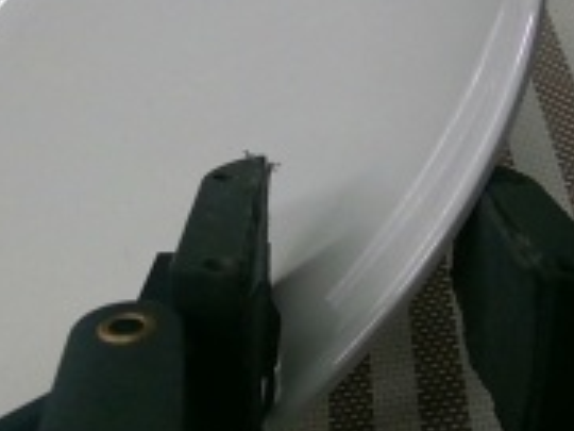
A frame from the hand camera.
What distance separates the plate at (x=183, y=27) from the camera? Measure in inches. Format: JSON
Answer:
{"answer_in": 6.9}
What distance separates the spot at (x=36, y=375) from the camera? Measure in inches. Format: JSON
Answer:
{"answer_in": 4.9}
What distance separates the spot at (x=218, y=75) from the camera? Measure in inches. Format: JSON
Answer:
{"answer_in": 6.4}
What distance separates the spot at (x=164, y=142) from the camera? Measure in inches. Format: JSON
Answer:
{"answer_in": 6.3}
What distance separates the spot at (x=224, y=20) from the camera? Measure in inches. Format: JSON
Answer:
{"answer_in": 6.6}
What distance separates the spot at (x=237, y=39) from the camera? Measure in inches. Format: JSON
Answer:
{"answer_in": 6.4}
